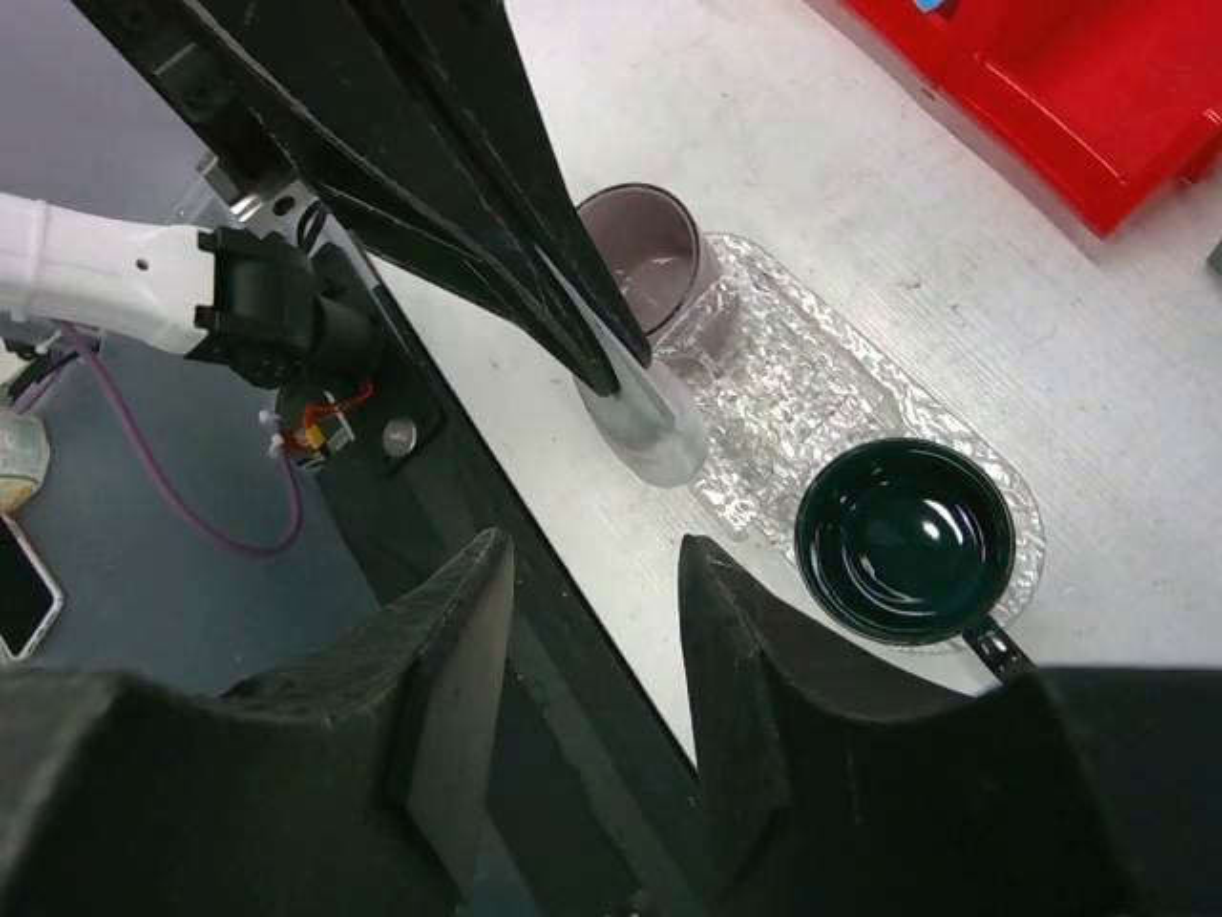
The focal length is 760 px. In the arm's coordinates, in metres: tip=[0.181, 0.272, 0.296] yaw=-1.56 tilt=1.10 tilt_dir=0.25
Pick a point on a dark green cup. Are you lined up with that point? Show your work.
Dark green cup: at (905, 526)
Spot straight below the gripper: (797, 573)
Error right in the picture ≈ 0.042 m
Error up in the picture ≈ 0.026 m
Picture right, in the arm's axes = (cos(yaw), sin(yaw)) = (cos(-1.56), sin(-1.56)) = (0.011, -1.000)
Picture up, in the arm's axes = (-sin(yaw), cos(yaw)) = (1.000, 0.011)
Move = error right · picture right + error up · picture up = 0.042 · (0.011, -1.000) + 0.026 · (1.000, 0.011) = (0.026, -0.042) m
New position = tip + move = (0.181, 0.272) + (0.026, -0.042) = (0.207, 0.230) m
Length of the move = √(0.026² + (-0.042)²) = 0.049 m
Lined up (within 0.02 m)? 0.049 ≥ 0.02, so no
